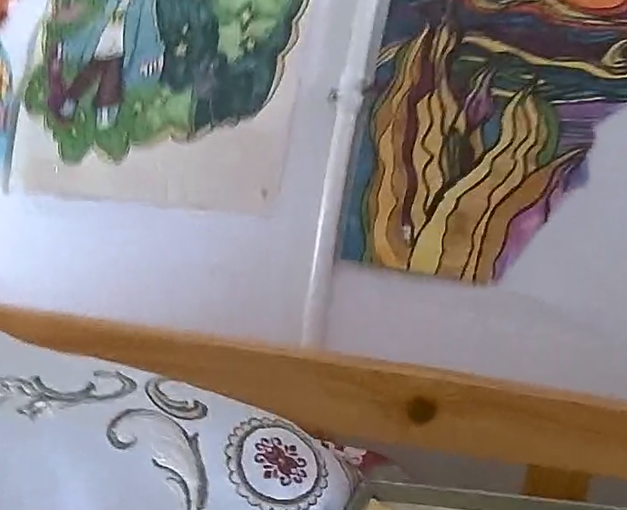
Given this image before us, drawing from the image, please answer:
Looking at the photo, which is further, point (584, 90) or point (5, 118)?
point (5, 118)

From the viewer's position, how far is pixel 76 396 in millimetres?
355

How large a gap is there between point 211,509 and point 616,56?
44.9cm

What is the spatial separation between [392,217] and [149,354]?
0.211 metres

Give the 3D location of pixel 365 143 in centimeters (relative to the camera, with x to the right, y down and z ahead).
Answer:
(3.9, -8.8, 52.6)

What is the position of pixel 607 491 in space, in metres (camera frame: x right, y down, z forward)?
(0.211, 0.166, 0.431)

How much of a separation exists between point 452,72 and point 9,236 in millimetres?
412

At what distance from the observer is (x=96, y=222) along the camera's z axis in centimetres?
56.9

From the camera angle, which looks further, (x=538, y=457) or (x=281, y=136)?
(x=281, y=136)

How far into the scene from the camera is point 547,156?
50.5cm

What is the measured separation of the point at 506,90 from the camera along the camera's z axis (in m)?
0.510

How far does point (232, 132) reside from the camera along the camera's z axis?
1.795 feet

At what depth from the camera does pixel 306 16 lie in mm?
537

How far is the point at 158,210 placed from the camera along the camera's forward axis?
1.832 feet

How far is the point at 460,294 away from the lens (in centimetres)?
51.7

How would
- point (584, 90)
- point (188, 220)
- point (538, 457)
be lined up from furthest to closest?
1. point (188, 220)
2. point (584, 90)
3. point (538, 457)

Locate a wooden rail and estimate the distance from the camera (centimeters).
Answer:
[493,414], 44.5 centimeters

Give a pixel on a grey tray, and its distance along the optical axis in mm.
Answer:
(548, 499), 418 mm

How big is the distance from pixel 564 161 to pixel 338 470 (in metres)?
0.293
